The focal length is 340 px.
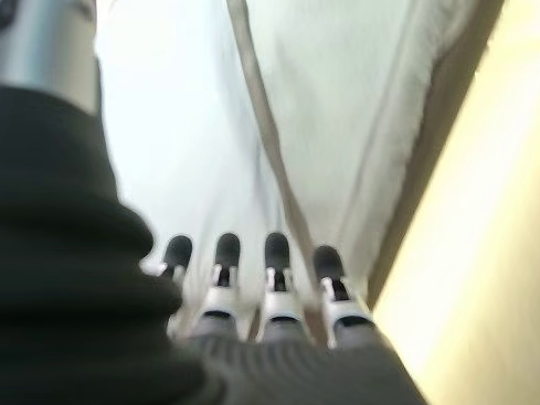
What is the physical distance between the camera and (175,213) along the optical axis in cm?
55.9

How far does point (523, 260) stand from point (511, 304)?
7.2cm

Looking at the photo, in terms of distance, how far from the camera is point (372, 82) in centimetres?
56.5

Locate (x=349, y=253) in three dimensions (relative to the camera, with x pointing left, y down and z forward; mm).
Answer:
(-120, 77, 561)

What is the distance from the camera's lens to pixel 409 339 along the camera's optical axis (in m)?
0.696

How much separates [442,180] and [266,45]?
370mm

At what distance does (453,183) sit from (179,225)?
0.473m

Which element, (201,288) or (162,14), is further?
(162,14)

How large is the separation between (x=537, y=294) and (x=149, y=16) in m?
0.911

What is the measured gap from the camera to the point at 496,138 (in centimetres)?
68.2

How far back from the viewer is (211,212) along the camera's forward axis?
0.525 metres

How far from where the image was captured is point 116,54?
0.864m

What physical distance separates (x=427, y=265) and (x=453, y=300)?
3.19 inches

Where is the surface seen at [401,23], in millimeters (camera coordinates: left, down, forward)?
(-196, -274, 562)

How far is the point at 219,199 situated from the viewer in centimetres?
52.4

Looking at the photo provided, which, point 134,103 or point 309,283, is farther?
point 134,103

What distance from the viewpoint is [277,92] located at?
578 mm

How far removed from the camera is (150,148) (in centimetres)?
63.3

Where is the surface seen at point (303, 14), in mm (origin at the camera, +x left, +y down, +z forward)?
(-51, -306, 576)

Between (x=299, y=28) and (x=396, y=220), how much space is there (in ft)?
1.137
